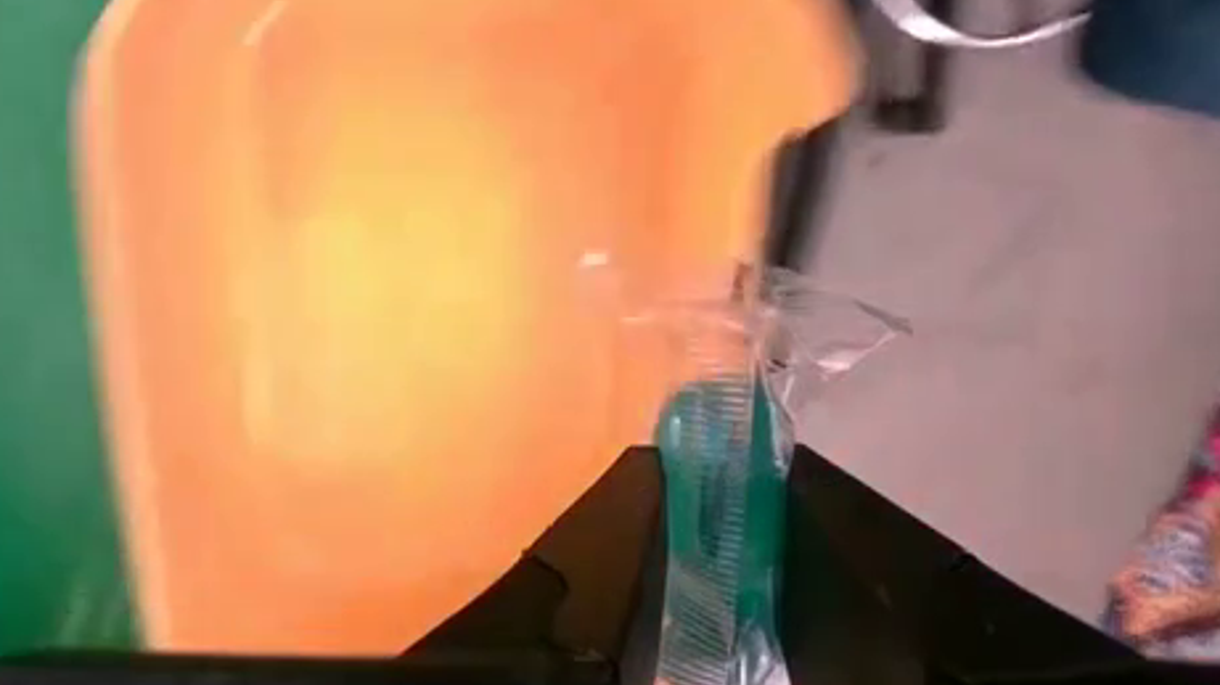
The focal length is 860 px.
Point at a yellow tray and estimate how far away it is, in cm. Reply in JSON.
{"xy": [387, 249], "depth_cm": 17.4}
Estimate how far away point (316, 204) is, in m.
0.168
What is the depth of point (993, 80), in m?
1.157
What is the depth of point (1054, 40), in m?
1.162
